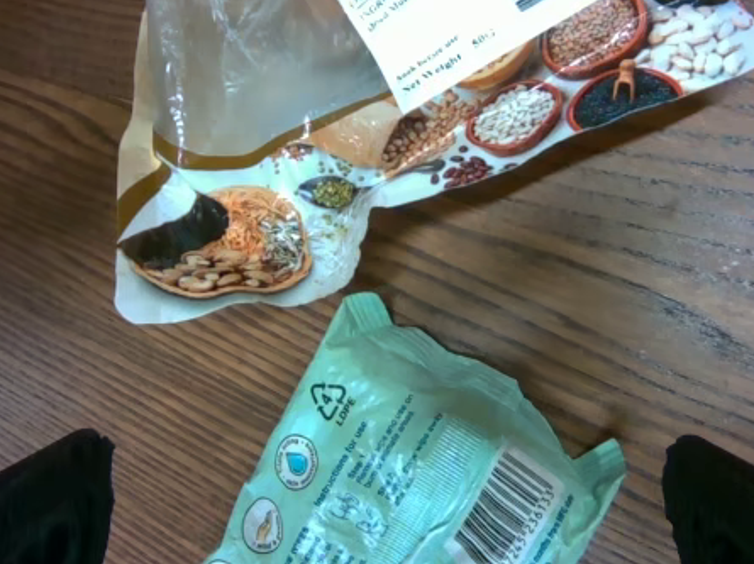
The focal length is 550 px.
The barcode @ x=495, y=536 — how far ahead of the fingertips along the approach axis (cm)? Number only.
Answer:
1.1
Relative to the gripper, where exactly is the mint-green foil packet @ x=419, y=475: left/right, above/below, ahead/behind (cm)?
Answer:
right: 0.4; down: 2.5; forward: 2.2
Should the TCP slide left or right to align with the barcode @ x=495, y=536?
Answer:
right
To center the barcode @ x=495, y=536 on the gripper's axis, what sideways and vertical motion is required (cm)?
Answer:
right: 2.0; down: 3.3
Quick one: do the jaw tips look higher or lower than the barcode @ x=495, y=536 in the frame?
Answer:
higher
